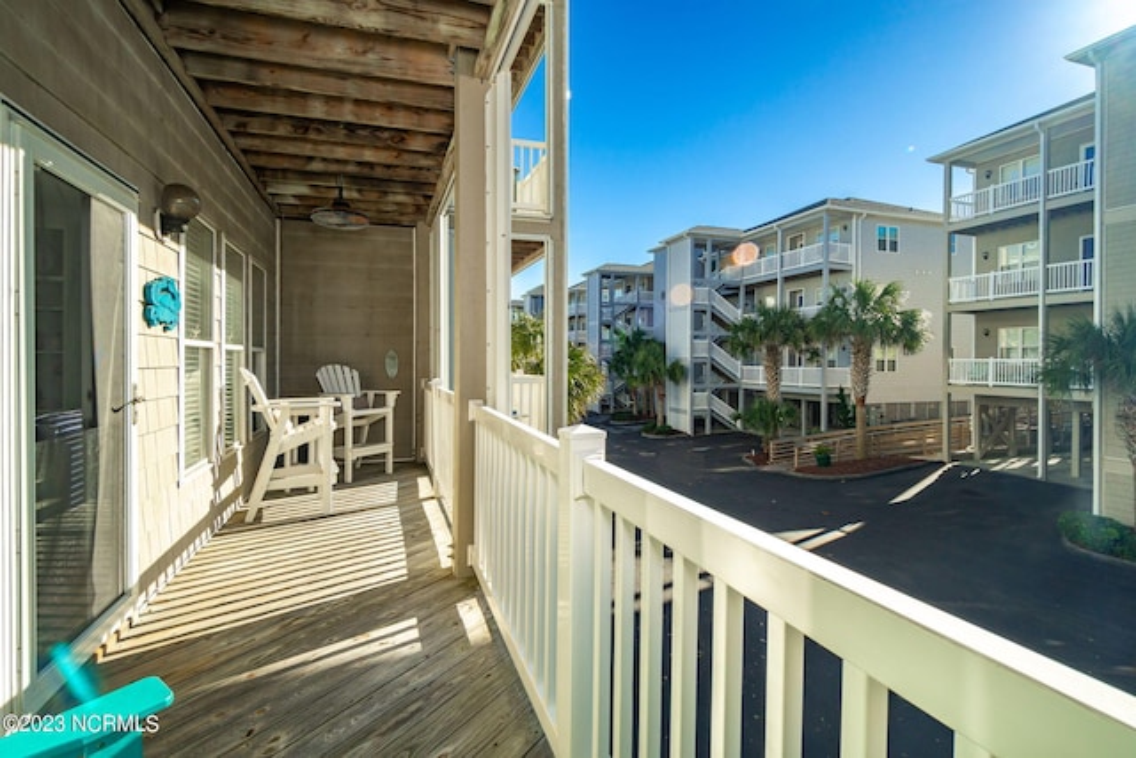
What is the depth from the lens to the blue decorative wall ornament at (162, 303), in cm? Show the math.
Edges: (165, 275), (165, 331)
Real span across the view: about 28.1 cm
Span in the image = 331 - 275 = 56 px
Focal length: about 550 px
Depth = focal length * real span / span in the image = 550 * 28.1 / 56 = 276.0 cm
